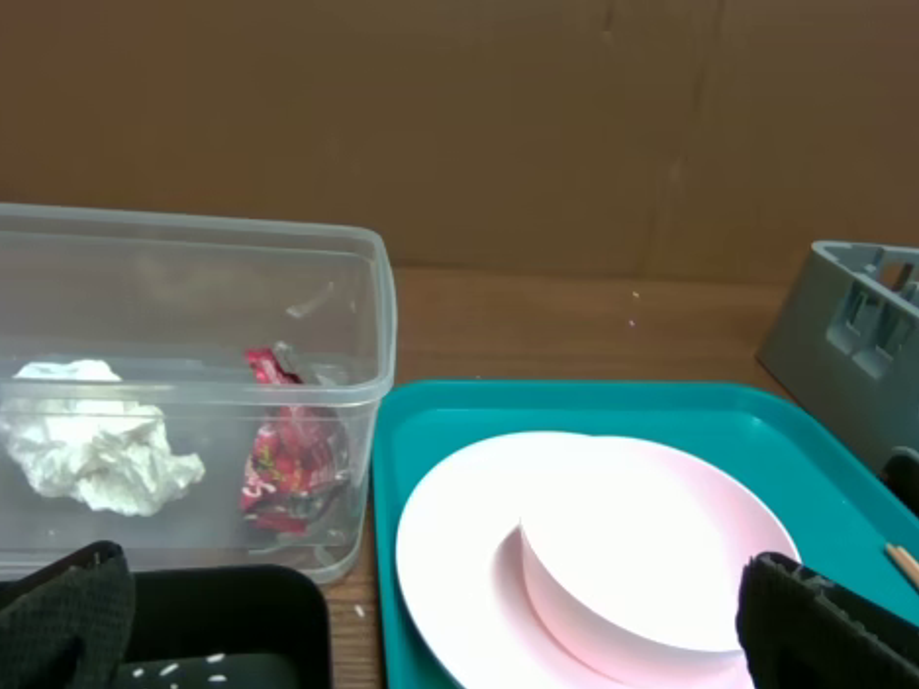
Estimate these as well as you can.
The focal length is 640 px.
the white-pink plate at (504, 658) alignment move from the gripper's centerline: 3 cm to the right, 15 cm down
the bowl at (643, 527) side-to-side offset relative to the gripper: 10 cm to the right
estimated depth of the bowl at (643, 527): 32 cm
